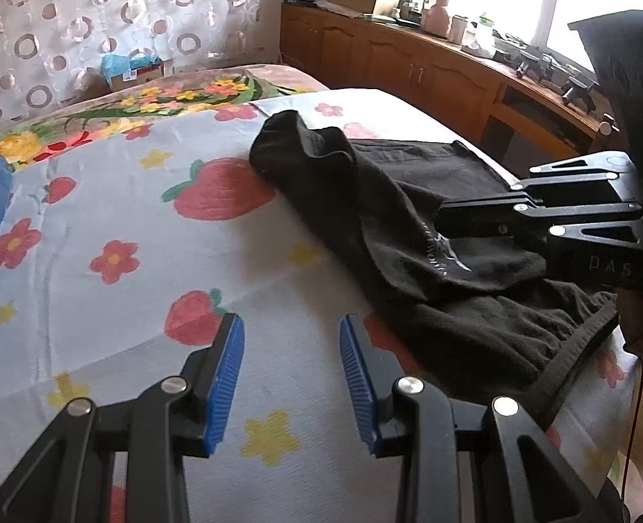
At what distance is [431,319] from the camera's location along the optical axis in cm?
15.9

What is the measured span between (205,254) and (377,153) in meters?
0.181

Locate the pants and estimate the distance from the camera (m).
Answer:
(381,201), 0.190 m

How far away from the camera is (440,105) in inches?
48.48

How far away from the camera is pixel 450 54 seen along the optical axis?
106.5cm

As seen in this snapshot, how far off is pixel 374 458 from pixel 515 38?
1.797 metres

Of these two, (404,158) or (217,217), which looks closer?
(217,217)

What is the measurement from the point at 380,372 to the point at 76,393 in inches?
5.66

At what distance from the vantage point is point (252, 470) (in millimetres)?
116

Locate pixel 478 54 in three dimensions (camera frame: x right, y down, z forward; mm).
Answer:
(689, -849, 1053)

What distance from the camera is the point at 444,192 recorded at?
260 mm

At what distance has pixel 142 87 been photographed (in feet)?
3.231

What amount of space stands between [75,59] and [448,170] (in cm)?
191.3

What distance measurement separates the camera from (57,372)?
120 millimetres

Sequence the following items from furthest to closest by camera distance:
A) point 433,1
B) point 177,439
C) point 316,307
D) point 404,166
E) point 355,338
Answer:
1. point 433,1
2. point 404,166
3. point 316,307
4. point 355,338
5. point 177,439

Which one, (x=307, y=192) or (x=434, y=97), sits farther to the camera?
(x=434, y=97)

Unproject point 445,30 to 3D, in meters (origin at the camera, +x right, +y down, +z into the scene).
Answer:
(0.637, -1.097, 1.205)

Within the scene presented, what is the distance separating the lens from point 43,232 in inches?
6.90

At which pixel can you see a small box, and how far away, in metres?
(138, 74), 1.280 metres

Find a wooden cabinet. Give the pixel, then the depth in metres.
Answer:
[407,63], 1.245 metres
